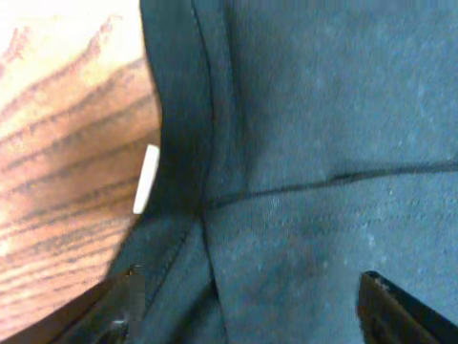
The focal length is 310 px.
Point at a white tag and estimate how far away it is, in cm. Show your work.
Location: (145, 179)
Edges: (138, 213), (154, 145)
Span in the image = √((154 - 138)² + (213 - 145)²) = 70 px
Physical span ≈ 2.7 cm
Distance = focal length · physical span / span in the image = 310 · 2.7 / 70 = 12.0 cm
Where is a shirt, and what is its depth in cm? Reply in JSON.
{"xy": [377, 143], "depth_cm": 12.7}
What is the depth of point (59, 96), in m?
0.11
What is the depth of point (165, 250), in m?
0.12
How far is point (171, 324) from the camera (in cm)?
13.0
